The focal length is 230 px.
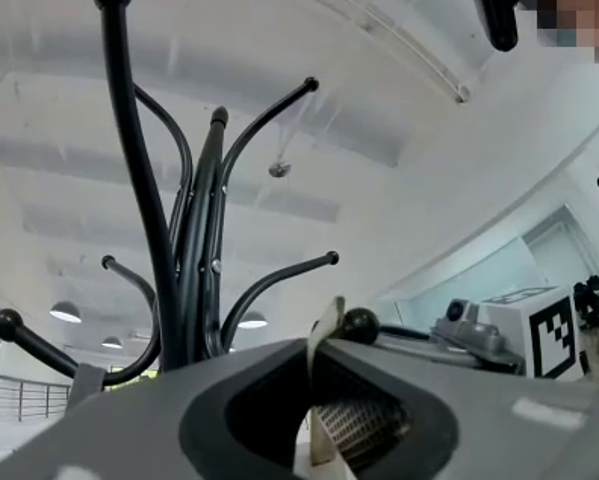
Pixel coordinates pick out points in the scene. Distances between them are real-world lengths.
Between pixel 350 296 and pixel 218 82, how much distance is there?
3.287 metres

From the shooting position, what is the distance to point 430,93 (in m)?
2.056

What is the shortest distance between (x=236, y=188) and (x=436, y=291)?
420.5cm

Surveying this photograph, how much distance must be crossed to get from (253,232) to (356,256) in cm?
167.6

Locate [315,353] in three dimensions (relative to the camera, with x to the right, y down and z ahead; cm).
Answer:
(0.7, 5.2, 9.9)

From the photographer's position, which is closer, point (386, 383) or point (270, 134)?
point (386, 383)

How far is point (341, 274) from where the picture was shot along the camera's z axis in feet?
12.115

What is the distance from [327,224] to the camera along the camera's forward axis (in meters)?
3.849

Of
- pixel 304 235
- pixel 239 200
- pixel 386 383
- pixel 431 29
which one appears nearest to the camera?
pixel 386 383

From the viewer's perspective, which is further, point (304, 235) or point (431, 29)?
point (304, 235)

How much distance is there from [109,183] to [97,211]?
618 mm

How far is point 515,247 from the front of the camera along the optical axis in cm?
295.0

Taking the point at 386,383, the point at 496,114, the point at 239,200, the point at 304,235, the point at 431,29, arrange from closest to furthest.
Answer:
1. the point at 386,383
2. the point at 431,29
3. the point at 496,114
4. the point at 239,200
5. the point at 304,235

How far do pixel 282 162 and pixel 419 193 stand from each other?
5.680 feet

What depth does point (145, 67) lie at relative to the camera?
150.7 cm

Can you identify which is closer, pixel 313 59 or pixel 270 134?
pixel 313 59

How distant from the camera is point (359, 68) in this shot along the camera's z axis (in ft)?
5.961

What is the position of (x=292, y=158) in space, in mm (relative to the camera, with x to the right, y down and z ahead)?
(-86, -992, 2662)

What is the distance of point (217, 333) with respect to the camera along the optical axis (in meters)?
0.158

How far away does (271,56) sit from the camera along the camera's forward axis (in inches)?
65.58

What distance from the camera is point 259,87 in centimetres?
190.1

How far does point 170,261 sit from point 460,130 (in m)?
2.956

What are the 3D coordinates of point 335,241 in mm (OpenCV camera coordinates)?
(608, 29, 3877)
